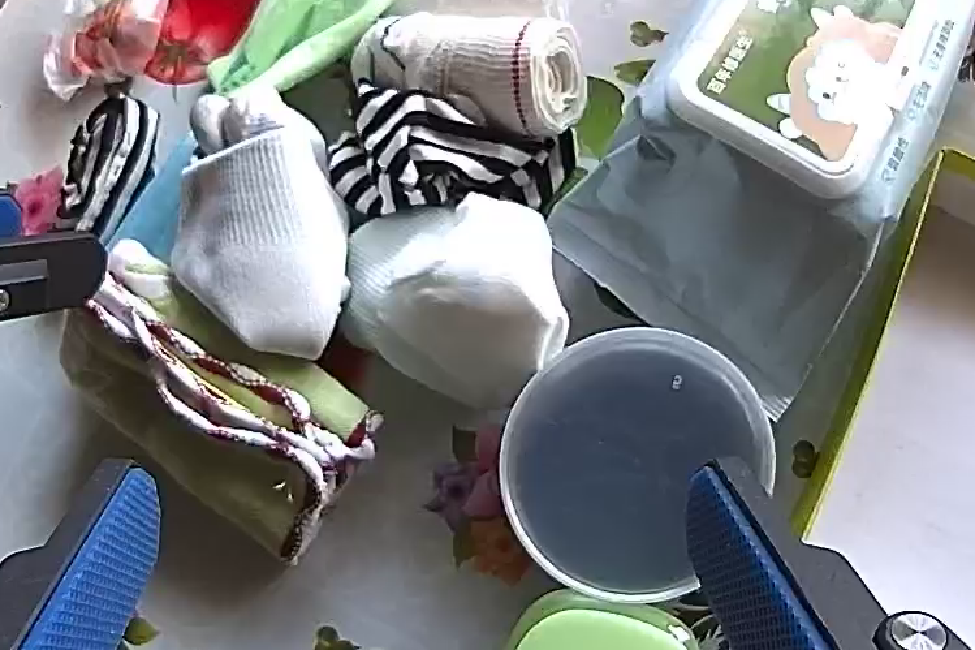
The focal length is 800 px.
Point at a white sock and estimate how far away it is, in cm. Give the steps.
Position in the image: (260, 218)
Edges: (248, 345), (282, 102)
Span in the image = sqrt((282 - 248)^2 + (345 - 102)^2) = 245 px
Real span ≈ 7.8 cm
Depth = focal length * real span / span in the image = 800 * 7.8 / 245 = 25.5 cm
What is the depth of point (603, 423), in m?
0.198
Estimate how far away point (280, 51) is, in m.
0.315
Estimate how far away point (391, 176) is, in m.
0.258
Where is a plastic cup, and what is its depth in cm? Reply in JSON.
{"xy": [608, 435], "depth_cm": 19.7}
